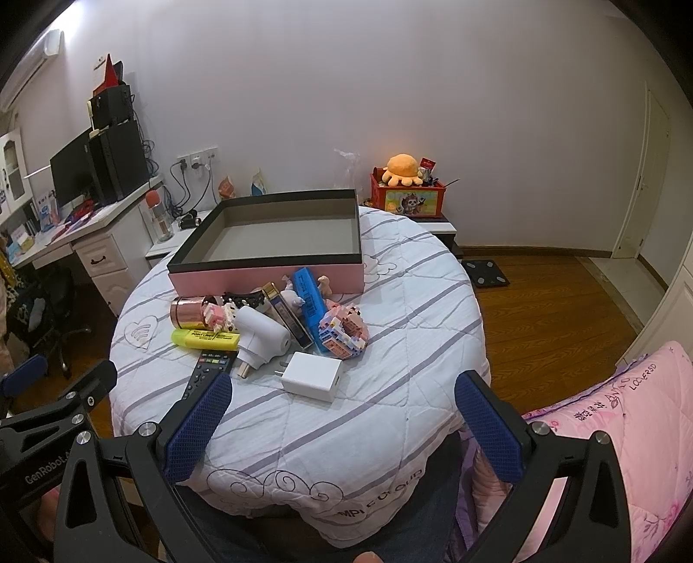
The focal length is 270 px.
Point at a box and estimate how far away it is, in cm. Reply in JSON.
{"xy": [251, 241], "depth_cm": 46.0}
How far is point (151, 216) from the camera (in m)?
1.005
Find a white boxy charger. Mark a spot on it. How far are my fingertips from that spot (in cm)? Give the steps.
Where the fingertips would meet: pixel (344, 370), depth: about 12.9 cm
White boxy charger: pixel (311, 376), depth: about 24.0 cm
Forward = object depth - fingertip depth = 24.0 - 12.9 = 11.1 cm
Right of the fingertips: about -2.9 cm
Down from the fingertips: about 3.7 cm
Total distance = sqrt(forward^2 + right^2 + down^2) = sqrt(11.1^2 + (-2.9)^2 + 3.7^2) = 12.1 cm
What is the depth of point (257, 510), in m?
0.195
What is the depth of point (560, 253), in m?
1.684
